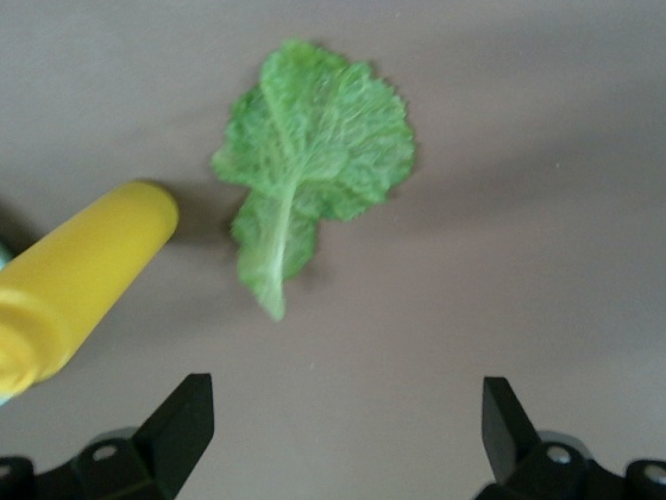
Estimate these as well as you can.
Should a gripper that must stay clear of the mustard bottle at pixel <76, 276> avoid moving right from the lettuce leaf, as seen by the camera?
no

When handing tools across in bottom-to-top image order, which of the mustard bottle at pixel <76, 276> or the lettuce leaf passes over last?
the lettuce leaf

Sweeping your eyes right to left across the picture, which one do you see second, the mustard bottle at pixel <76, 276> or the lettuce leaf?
the mustard bottle

